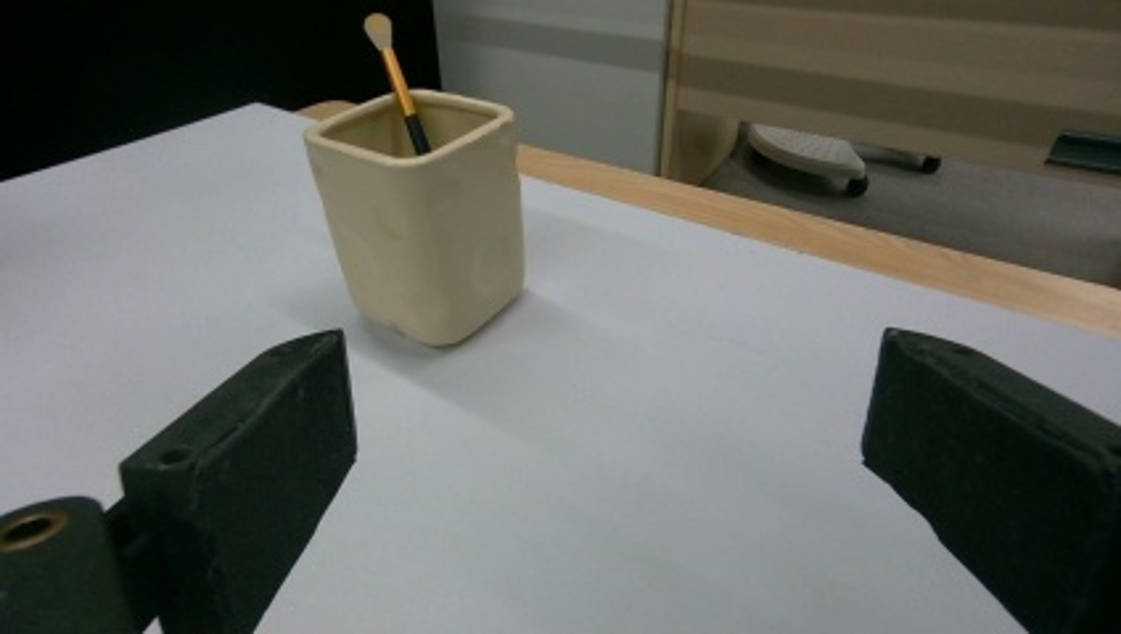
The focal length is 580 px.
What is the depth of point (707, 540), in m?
0.215
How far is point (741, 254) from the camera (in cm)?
37.2
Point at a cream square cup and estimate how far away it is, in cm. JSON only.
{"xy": [421, 233], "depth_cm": 25.1}
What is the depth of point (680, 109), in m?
1.468
